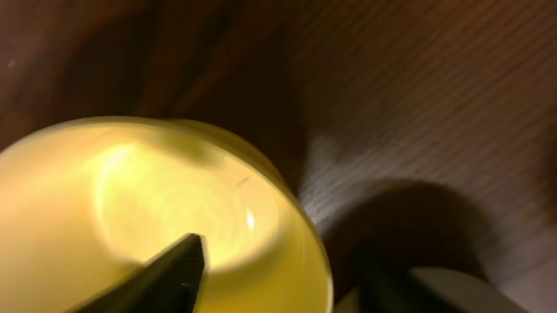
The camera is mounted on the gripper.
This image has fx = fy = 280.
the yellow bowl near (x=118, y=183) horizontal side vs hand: left
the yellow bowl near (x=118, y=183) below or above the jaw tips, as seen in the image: above
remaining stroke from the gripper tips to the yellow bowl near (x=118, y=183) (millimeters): 35
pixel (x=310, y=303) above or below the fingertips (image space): below
